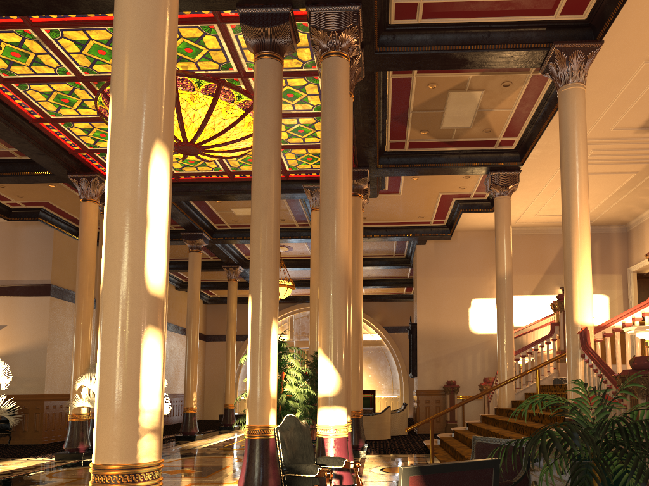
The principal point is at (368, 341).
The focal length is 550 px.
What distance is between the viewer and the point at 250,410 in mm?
6297

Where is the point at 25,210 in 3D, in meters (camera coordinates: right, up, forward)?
(-9.03, 3.43, 14.44)

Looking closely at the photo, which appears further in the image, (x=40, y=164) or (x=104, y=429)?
(x=40, y=164)

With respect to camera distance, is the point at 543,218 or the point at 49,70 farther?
the point at 543,218

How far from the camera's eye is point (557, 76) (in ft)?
24.8

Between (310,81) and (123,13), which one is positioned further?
(310,81)

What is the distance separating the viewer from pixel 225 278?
23.6m

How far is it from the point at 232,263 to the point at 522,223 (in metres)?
9.94

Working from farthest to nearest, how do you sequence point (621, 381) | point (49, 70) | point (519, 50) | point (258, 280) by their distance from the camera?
point (49, 70) → point (519, 50) → point (258, 280) → point (621, 381)

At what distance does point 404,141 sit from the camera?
10801mm

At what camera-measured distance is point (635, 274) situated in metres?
16.6

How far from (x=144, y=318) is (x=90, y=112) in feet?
27.9

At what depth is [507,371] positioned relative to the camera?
1132 cm

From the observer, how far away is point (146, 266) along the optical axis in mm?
2987

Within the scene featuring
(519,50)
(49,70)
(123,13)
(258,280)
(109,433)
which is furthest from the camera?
(49,70)

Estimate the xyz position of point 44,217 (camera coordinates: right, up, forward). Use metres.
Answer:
(-8.69, 3.30, 14.70)

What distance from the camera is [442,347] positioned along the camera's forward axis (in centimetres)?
1705

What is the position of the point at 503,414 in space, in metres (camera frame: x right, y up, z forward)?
(2.66, -1.44, 10.72)

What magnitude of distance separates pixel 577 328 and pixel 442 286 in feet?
33.6

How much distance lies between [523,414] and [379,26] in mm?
6259

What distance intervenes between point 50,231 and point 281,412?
1174 cm

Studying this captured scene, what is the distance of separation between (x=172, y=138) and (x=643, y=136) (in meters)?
10.6

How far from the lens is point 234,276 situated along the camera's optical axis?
19818 mm
